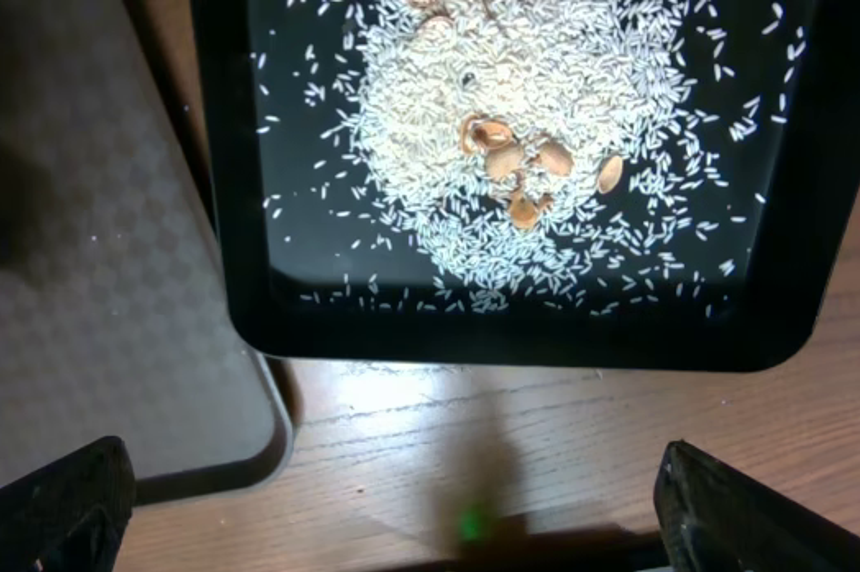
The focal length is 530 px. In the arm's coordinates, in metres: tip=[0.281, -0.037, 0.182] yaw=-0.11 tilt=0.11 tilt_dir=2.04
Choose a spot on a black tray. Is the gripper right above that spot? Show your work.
Black tray: pixel (803, 164)
Spot straight below the gripper: (412, 237)
Offset right in the image ~ 0.178 m
Offset up in the image ~ 0.041 m
Image right, in the arm's axes = (cos(yaw), sin(yaw)) = (cos(-0.11), sin(-0.11)) = (0.994, -0.110)
Image up, in the arm's axes = (-sin(yaw), cos(yaw)) = (0.110, 0.994)
Move = offset right * image right + offset up * image up = 0.178 * (0.994, -0.110) + 0.041 * (0.110, 0.994) = (0.181, 0.021) m
Goal = tip + move = (0.281, -0.037) + (0.181, 0.021) = (0.462, -0.016) m
Length of the move = sqrt(0.181**2 + 0.021**2) = 0.182 m
Lined up (within 0.02 m)? 0.182 >= 0.02, so no
